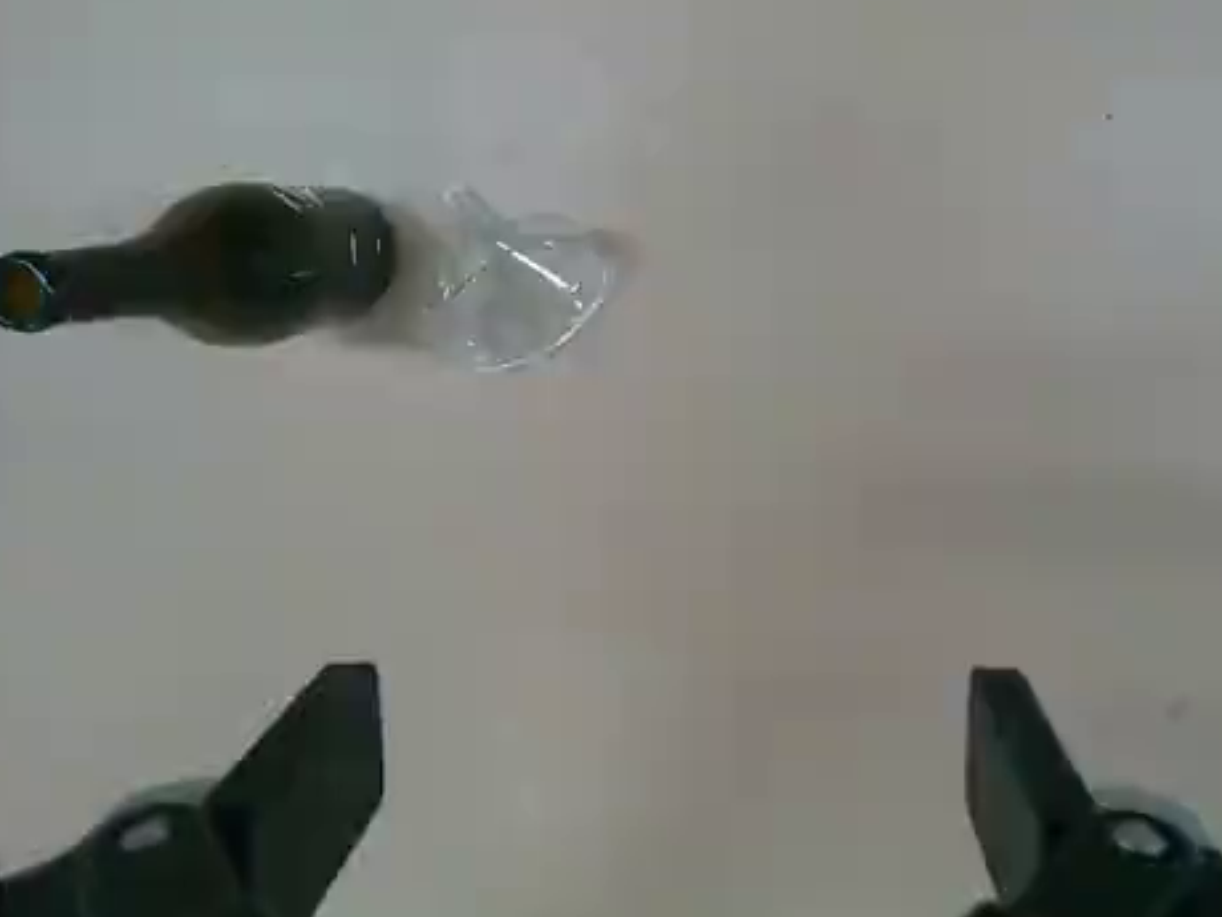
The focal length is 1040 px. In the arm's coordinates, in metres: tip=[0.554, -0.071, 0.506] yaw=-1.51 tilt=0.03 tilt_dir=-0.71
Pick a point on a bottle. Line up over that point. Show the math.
Bottle: at (195, 261)
Going straight down, the gripper lands at: (717, 347)
Offset right in the image ≈ -0.232 m
Offset up in the image ≈ 0.060 m
Image right, in the arm's axes = (cos(yaw), sin(yaw)) = (cos(-1.51), sin(-1.51)) = (0.061, -0.998)
Image up, in the arm's axes = (-sin(yaw), cos(yaw)) = (0.998, 0.061)
Move = offset right * image right + offset up * image up = -0.232 * (0.061, -0.998) + 0.060 * (0.998, 0.061) = (0.046, 0.235) m
New position = tip + move = (0.554, -0.071) + (0.046, 0.235) = (0.600, 0.164) m
Length of the move = sqrt(0.046^2 + 0.235^2) = 0.239 m
Lined up before the move (within 0.02 m)? 0.239 >= 0.02, so no
